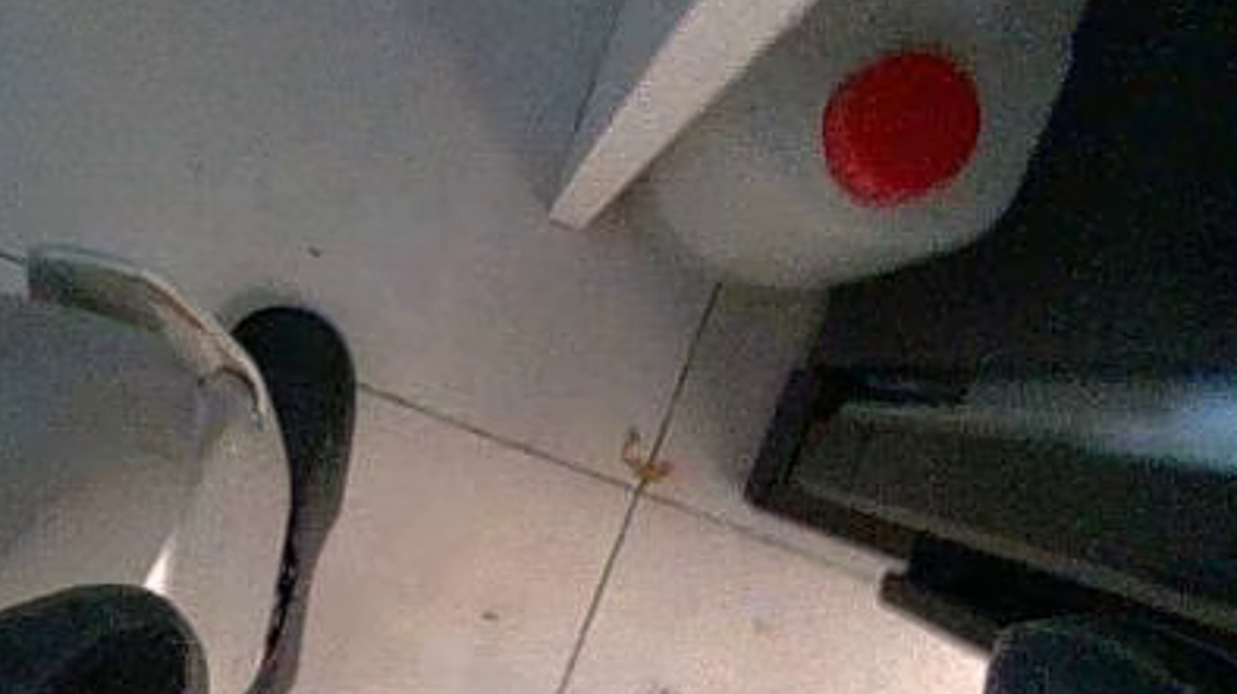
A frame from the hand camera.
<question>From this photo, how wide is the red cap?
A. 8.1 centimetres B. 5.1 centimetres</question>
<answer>B. 5.1 centimetres</answer>
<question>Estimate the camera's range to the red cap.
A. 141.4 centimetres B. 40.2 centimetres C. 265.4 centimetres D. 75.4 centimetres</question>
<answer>B. 40.2 centimetres</answer>
